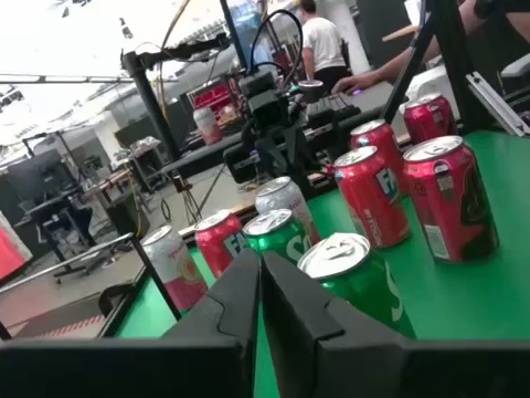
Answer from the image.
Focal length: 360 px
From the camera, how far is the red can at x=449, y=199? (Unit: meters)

0.337 meters

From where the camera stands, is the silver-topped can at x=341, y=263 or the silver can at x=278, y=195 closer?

the silver-topped can

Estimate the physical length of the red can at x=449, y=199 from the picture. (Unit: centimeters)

12.6 centimeters

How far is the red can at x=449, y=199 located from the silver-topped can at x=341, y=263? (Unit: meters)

0.176 meters

